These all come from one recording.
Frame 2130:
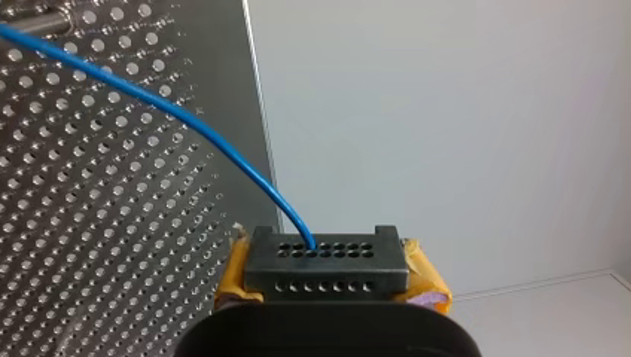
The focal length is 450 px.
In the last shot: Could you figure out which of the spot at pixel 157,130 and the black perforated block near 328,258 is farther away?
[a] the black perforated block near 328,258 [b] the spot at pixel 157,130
b
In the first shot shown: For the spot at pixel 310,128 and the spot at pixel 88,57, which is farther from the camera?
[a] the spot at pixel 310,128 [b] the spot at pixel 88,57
a
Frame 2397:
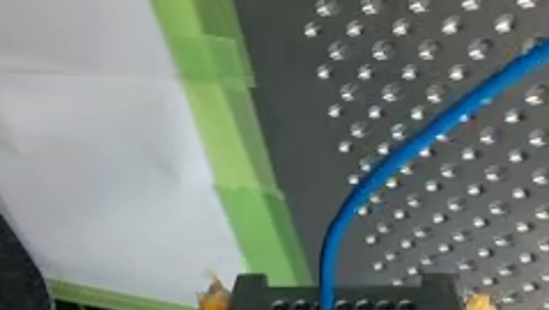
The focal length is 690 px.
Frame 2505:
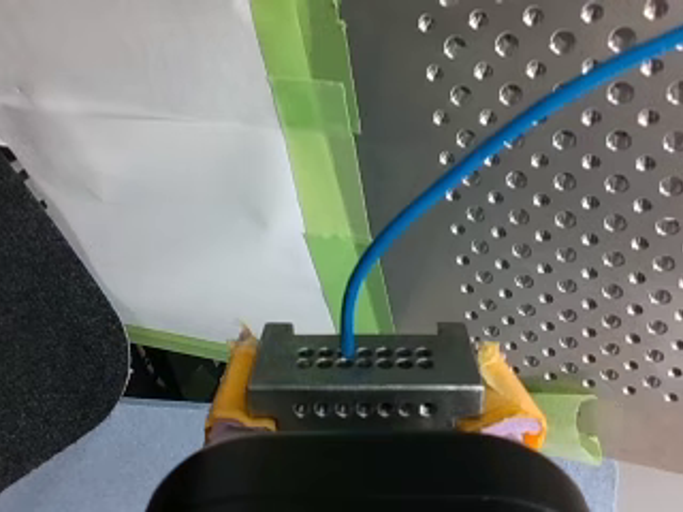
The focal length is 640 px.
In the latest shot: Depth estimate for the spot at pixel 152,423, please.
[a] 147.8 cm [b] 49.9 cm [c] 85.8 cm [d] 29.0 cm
b
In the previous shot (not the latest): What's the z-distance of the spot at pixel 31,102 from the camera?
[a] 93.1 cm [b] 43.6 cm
b
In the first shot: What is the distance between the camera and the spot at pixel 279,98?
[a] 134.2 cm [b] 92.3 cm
b
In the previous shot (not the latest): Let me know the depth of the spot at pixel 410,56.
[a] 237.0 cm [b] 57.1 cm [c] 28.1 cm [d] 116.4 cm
c
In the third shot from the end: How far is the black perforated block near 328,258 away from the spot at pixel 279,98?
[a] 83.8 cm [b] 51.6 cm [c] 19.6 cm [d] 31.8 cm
a
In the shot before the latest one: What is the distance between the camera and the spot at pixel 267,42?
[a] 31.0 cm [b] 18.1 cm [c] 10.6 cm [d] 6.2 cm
a
